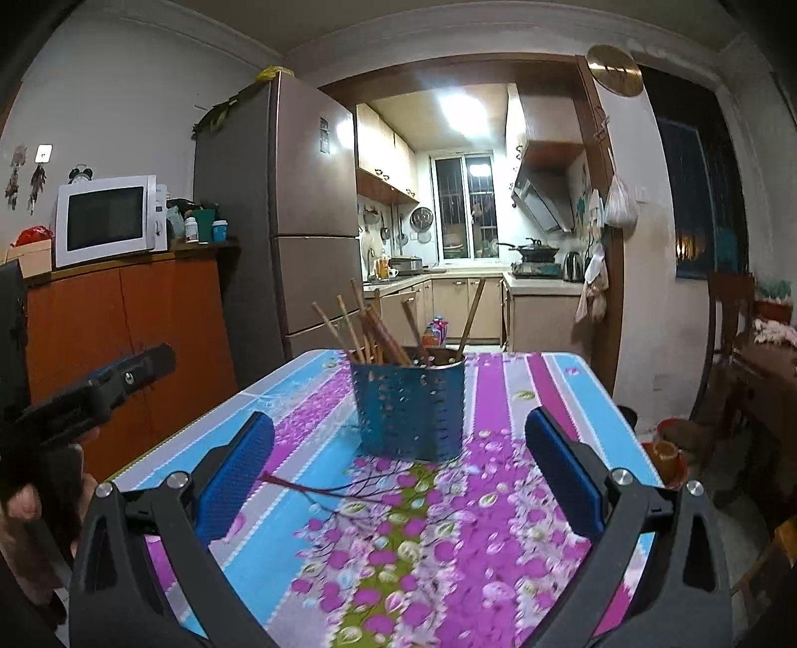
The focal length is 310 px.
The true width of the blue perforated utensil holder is 14cm.
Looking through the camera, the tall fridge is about 89cm away.
